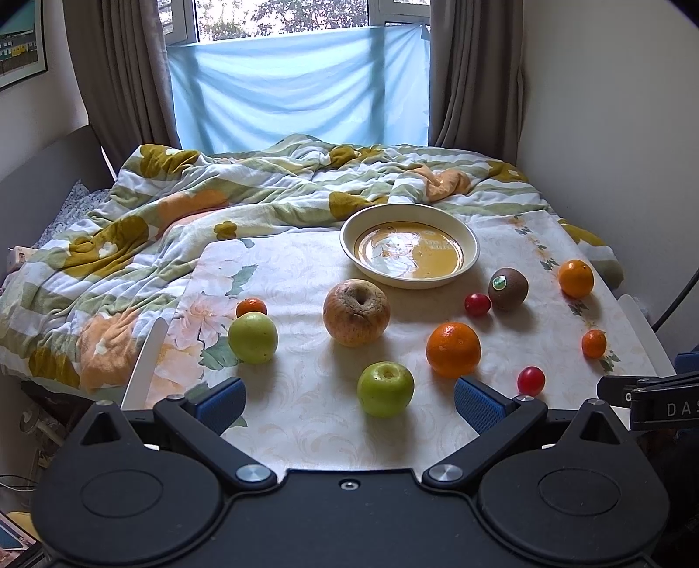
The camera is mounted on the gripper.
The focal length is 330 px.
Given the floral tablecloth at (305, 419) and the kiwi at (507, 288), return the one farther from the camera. That would be the kiwi.
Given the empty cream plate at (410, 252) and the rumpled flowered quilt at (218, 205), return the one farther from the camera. That would be the rumpled flowered quilt.
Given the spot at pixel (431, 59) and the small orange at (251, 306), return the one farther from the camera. That would be the spot at pixel (431, 59).
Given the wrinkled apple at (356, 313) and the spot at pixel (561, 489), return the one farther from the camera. That would be the wrinkled apple at (356, 313).
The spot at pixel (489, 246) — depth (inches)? About 18.9 inches.
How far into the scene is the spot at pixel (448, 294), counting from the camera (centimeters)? It's about 40.5 centimeters away.
